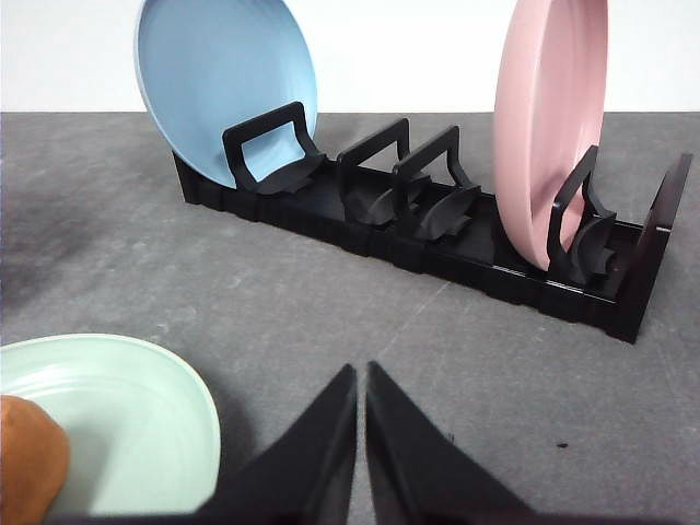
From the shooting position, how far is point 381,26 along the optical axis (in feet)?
2.140

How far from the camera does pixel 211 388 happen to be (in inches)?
11.10

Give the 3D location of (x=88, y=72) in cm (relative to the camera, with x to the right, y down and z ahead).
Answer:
(-40.5, -28.1, 74.2)

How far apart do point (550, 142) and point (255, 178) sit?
257 mm

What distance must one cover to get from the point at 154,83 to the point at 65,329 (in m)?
0.200

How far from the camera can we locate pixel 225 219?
0.453 meters

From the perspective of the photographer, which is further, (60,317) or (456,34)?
(456,34)

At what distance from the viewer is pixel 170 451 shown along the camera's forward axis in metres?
0.241

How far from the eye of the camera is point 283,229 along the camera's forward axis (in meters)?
0.433

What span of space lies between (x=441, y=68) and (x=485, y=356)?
19.32 inches

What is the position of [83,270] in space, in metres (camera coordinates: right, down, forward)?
(-0.216, 0.007, 0.389)

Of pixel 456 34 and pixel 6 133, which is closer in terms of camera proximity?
pixel 456 34

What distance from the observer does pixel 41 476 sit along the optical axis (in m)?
0.206

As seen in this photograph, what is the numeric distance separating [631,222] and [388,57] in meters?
0.397

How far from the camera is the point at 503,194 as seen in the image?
0.896 feet

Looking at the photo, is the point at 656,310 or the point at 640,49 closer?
the point at 656,310

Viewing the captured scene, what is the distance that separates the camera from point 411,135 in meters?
0.621
